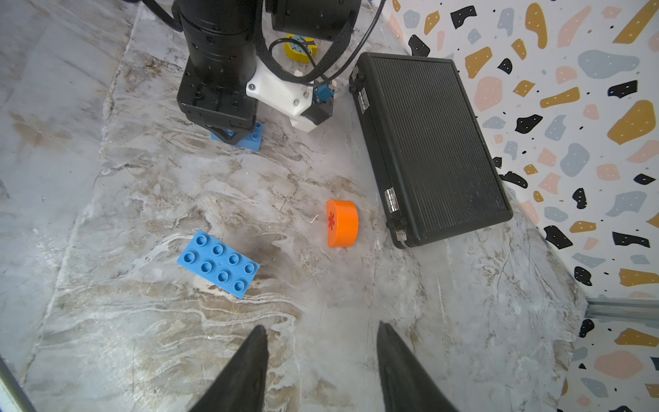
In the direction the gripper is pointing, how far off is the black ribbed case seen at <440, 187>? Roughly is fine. 0.26 m in the pointing direction.
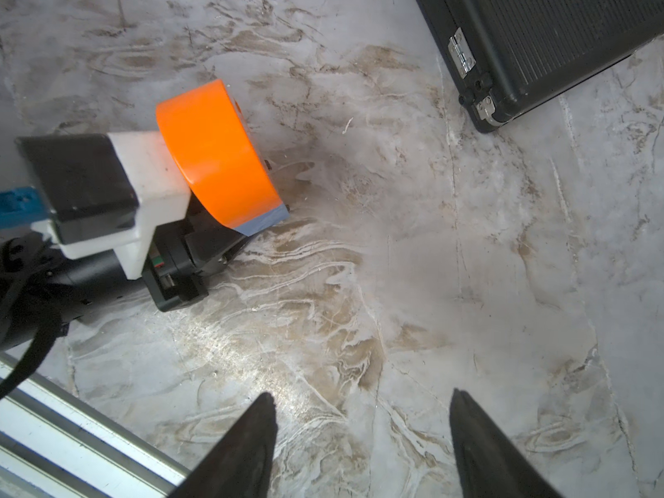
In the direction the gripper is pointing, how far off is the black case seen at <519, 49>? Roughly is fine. 0.21 m in the pointing direction.
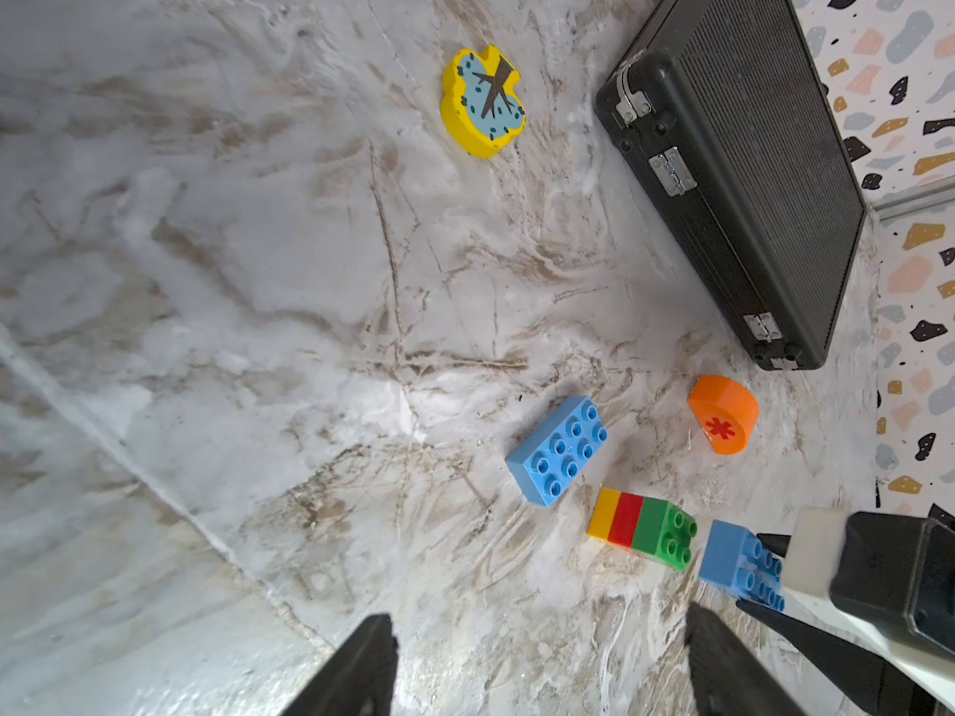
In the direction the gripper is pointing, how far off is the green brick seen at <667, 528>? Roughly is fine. 0.14 m in the pointing direction.
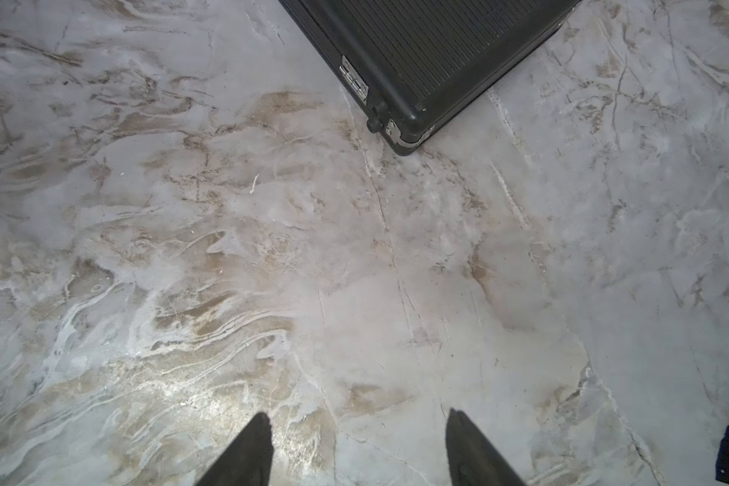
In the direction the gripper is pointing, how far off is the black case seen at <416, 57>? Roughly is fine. 0.19 m in the pointing direction.
